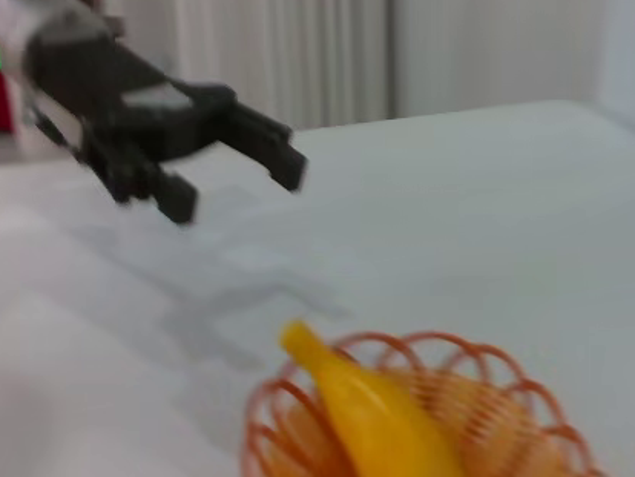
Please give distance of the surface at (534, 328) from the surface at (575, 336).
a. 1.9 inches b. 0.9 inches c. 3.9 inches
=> b
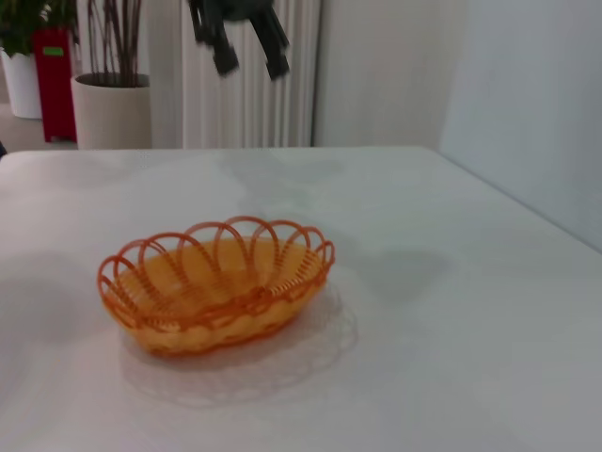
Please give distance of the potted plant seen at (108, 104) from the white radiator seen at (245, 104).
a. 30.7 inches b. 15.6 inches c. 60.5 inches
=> a
